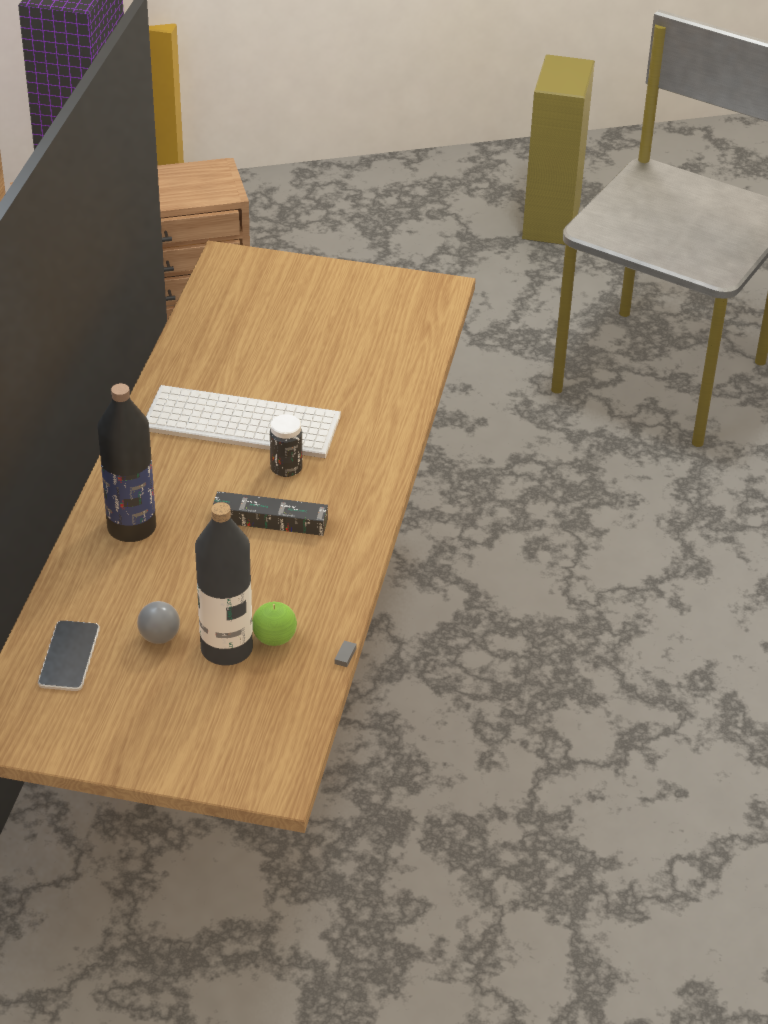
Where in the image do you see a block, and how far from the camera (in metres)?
[345, 653], 3.323 metres

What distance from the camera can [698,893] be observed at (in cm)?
375.8

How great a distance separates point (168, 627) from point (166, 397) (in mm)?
659

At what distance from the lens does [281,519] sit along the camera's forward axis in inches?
139.58

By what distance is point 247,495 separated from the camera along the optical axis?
11.742 feet

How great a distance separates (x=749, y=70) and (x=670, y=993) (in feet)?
7.00

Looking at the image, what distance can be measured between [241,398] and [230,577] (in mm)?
716

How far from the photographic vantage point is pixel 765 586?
14.409 ft

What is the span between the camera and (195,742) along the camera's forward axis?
318.3cm

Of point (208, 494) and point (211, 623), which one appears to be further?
point (208, 494)

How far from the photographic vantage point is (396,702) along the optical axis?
4.11 meters

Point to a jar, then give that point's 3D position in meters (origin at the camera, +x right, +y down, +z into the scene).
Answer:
(286, 446), at (-0.178, -0.119, 3.619)

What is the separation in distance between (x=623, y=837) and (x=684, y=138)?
2.63 metres

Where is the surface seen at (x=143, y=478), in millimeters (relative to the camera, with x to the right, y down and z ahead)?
(-418, -58, 3452)

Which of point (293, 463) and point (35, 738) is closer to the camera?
point (35, 738)

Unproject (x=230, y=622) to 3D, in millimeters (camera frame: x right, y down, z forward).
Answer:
(-251, 181, 3247)

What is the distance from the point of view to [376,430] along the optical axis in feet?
12.41

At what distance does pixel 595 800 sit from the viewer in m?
3.92

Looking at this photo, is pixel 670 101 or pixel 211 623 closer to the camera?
pixel 211 623
